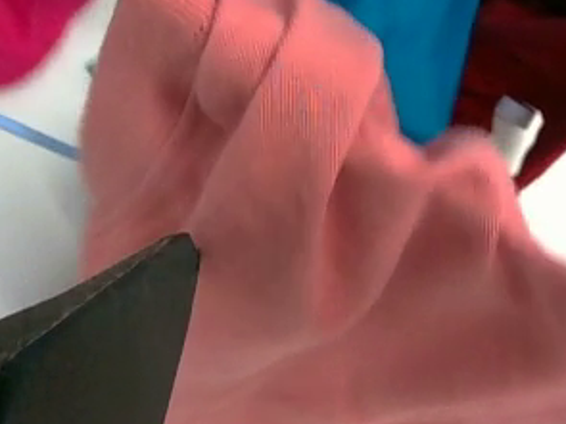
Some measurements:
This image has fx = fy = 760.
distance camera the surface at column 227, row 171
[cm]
19.6 cm
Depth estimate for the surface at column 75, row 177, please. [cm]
47.0 cm
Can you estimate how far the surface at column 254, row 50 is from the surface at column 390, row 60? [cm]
31.6 cm
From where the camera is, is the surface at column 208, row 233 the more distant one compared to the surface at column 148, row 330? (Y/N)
Y
